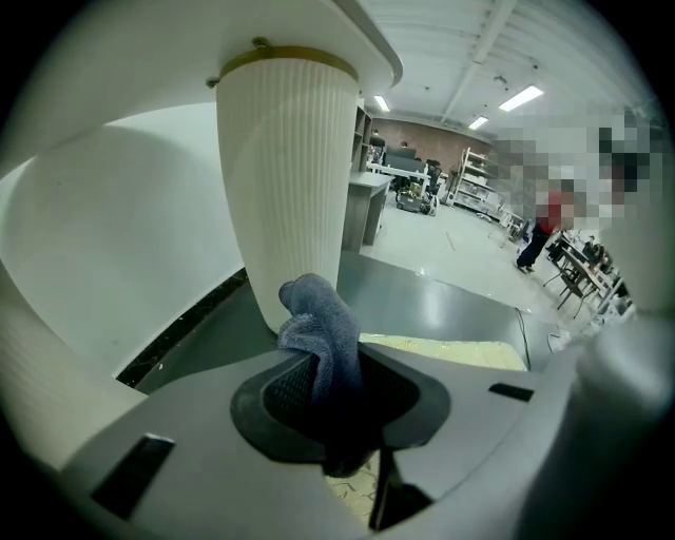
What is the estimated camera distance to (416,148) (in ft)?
12.87

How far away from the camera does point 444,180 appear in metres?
4.17

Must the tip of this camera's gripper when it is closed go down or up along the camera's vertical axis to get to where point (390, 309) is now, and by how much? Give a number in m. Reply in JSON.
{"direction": "down", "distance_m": 0.145}

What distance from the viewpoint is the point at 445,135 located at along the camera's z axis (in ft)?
11.10

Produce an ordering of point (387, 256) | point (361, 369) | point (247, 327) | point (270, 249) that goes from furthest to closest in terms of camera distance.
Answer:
1. point (387, 256)
2. point (247, 327)
3. point (270, 249)
4. point (361, 369)

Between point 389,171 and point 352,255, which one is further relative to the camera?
point 389,171

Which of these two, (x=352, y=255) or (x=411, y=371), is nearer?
(x=411, y=371)

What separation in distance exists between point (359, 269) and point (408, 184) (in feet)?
11.20

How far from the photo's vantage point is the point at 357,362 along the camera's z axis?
93 millimetres

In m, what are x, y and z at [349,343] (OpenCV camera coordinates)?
(0.008, 0.048, 0.094)

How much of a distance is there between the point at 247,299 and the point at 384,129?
18.889ft

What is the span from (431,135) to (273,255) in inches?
231.69

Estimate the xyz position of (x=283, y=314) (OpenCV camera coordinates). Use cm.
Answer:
(-16.2, 14.4, 45.6)

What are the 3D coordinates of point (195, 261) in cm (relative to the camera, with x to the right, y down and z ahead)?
(-52.5, -2.3, 47.7)

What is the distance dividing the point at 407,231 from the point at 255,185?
2377mm

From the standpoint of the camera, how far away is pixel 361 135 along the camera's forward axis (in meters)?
1.14

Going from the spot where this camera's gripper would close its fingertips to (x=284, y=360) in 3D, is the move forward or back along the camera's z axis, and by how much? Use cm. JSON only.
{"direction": "back", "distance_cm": 3.2}

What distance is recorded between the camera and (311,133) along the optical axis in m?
0.20

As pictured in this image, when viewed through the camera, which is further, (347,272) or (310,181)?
(347,272)

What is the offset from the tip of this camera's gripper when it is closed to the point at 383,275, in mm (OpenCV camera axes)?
(261, -4, 789)

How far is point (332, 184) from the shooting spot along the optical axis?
283mm

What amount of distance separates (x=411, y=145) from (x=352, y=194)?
497.0 cm

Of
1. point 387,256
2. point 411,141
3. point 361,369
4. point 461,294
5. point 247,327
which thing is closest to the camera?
point 361,369

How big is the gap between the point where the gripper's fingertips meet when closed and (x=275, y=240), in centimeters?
24.7

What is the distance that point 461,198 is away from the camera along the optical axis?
415.0 centimetres

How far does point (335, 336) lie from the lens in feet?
0.31

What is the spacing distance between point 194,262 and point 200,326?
277mm
